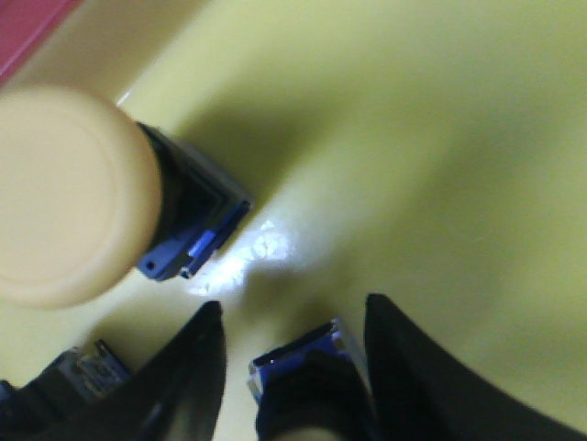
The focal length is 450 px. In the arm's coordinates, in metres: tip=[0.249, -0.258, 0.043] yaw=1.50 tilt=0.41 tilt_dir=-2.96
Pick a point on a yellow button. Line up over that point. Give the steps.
Yellow button: at (299, 390)
Going straight down, the gripper lands at: (311, 311)
Offset right in the picture ~ 0.000 m
Offset up in the picture ~ -0.012 m
Picture right, in the arm's axes = (cos(yaw), sin(yaw)) = (cos(1.50), sin(1.50)) = (0.071, 0.997)
Picture up, in the arm's axes = (-sin(yaw), cos(yaw)) = (-0.997, 0.071)
Move = offset right * picture right + offset up * picture up = 0.000 * (0.071, 0.997) + (-0.012) * (-0.997, 0.071) = (0.012, -0.001) m
Goal = tip + move = (0.249, -0.258) + (0.012, -0.001) = (0.261, -0.259) m
Length of the move = sqrt(0.012**2 + (-0.001)**2) = 0.012 m
Lined up before the move (within 0.02 m)? 0.012 < 0.02, so yes
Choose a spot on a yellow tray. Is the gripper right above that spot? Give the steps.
Yellow tray: at (439, 138)
Going straight down, the gripper lands at: (311, 311)
Offset right in the picture ~ 0.041 m
Offset up in the picture ~ 0.054 m
Picture right, in the arm's axes = (cos(yaw), sin(yaw)) = (cos(1.50), sin(1.50)) = (0.071, 0.997)
Picture up, in the arm's axes = (-sin(yaw), cos(yaw)) = (-0.997, 0.071)
Move = offset right * picture right + offset up * picture up = 0.041 * (0.071, 0.997) + 0.054 * (-0.997, 0.071) = (-0.051, 0.045) m
Goal = tip + move = (0.249, -0.258) + (-0.051, 0.045) = (0.198, -0.213) m
Length of the move = sqrt((-0.051)**2 + 0.045**2) = 0.068 m
Lined up (within 0.02 m)? 0.068 >= 0.02, so no
